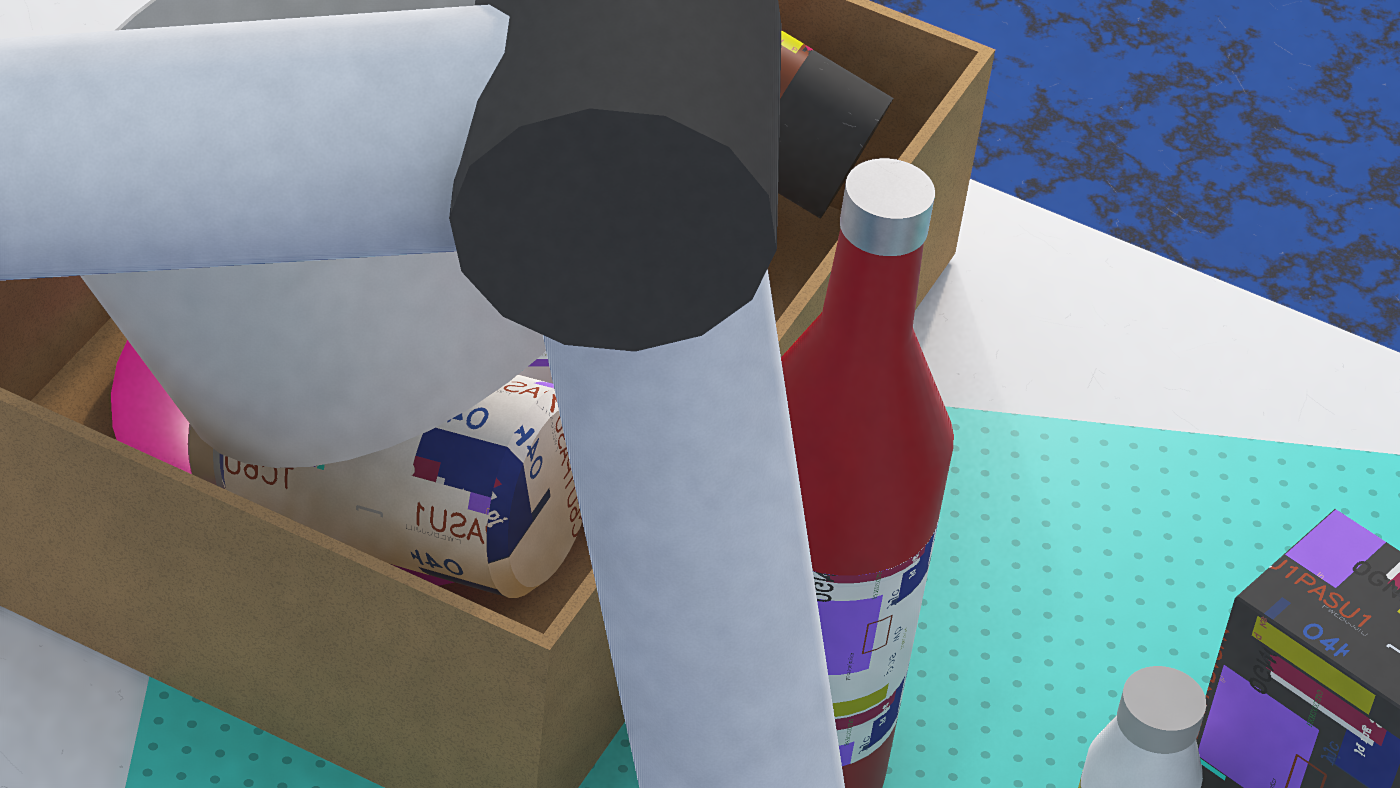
Prompt: What depth would a depth sensor at the camera report for the spot at (1214,731)?
a: 0.90 metres b: 1.92 metres c: 0.61 metres d: 1.31 metres
Response: d

Prompt: Looking at this photo, would you say the spot at (215,215) is nearer to the camera than the spot at (1163,402)?
a: Yes b: No
Response: a

Prompt: Along the camera's viewing axis, how much farther is the spot at (48,533) than the spot at (246,110)?
a: 0.81 metres b: 0.49 metres
Response: b

Prompt: Where along the depth axis is the spot at (433,383), counting from the camera?
a: 2.37 metres b: 4.36 metres c: 1.29 metres d: 0.70 metres
Response: c

Prompt: Checking: how far is the spot at (309,614) from my camera right now?
a: 1.32 metres b: 2.57 metres
Response: a

